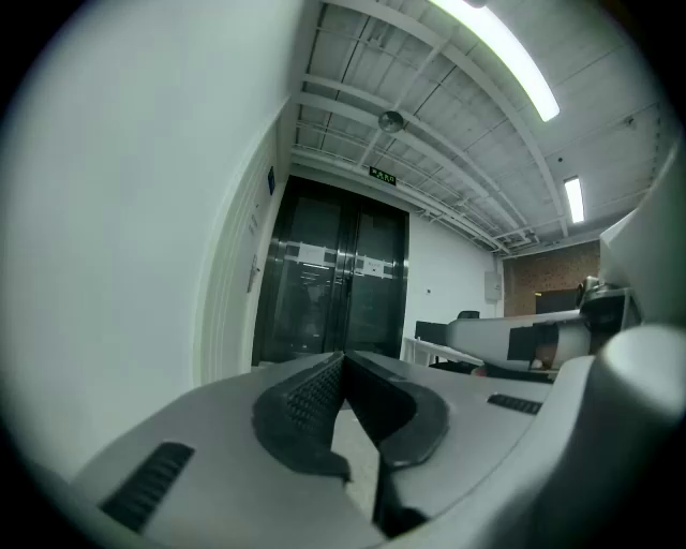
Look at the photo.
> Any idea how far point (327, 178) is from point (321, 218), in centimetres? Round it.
61 centimetres
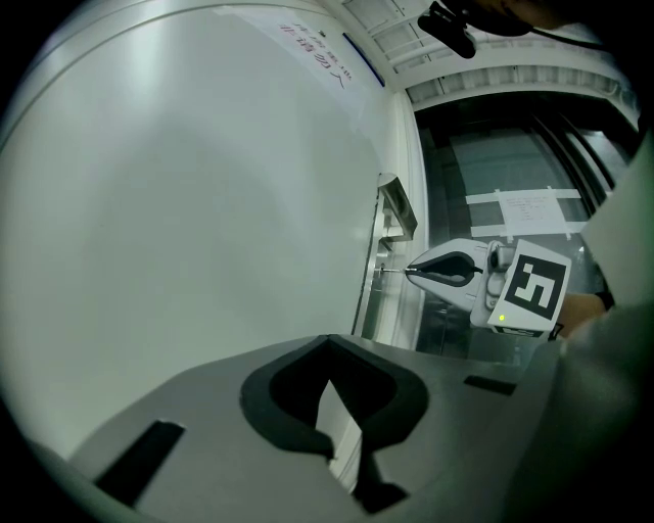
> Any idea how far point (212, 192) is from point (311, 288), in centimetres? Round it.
12 centimetres
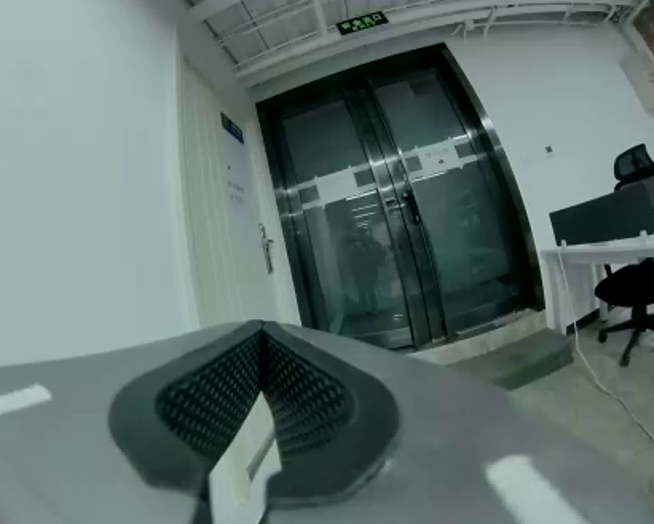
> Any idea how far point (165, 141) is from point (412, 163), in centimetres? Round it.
182 centimetres
